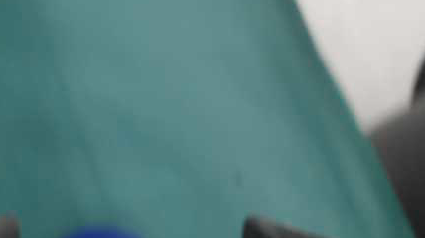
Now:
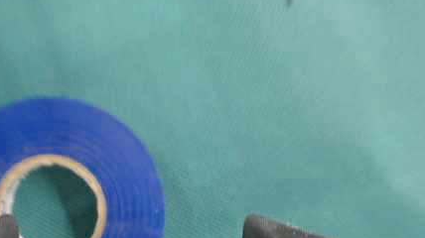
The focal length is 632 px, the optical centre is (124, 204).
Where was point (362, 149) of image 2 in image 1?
out of view
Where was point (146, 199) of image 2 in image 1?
out of view
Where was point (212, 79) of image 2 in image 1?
[195, 222]
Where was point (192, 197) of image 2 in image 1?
out of view
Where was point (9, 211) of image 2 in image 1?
out of view
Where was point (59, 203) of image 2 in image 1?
out of view
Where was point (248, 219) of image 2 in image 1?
on the gripper
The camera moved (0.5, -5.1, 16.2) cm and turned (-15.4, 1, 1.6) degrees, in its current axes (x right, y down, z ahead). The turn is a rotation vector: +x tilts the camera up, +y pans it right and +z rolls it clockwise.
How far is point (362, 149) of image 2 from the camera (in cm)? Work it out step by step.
Same point in image 1: out of view, so can't triangulate
Depth by eye ≈ 22.3 cm
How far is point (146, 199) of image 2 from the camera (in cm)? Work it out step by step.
Same point in image 1: out of view, so can't triangulate
Depth by eye ≈ 20.5 cm
